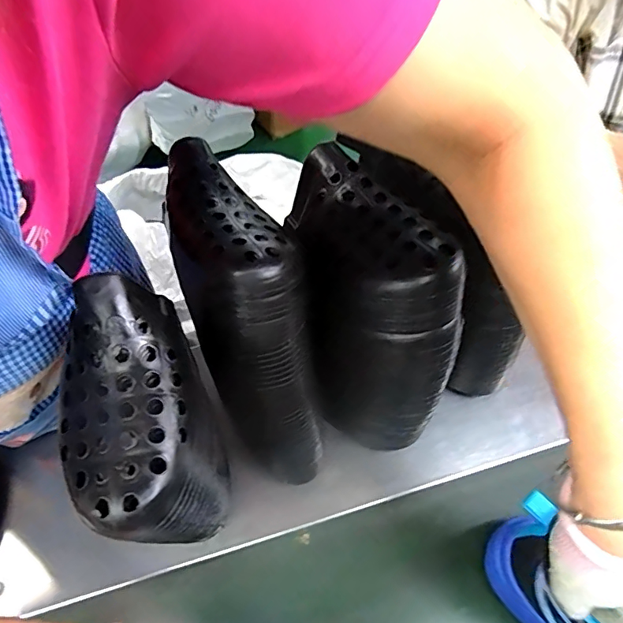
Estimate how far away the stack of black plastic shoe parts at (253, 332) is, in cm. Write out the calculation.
Opposite edges: (198, 138), (297, 484)
Actual size ≈ 28.6 cm
Size in the image = √((297 - 198)² + (484 - 138)²) = 360 px
Focal length ≈ 470 px
Distance = focal length · actual size / size in the image = 470 · 28.6 / 360 = 37.3 cm
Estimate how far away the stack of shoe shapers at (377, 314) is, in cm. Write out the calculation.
Opposite edges: (337, 140), (396, 450)
Actual size ≈ 28.1 cm
Size in the image = √((396 - 337)² + (450 - 140)²) = 316 px
Distance = focal length · actual size / size in the image = 470 · 28.1 / 316 = 41.8 cm
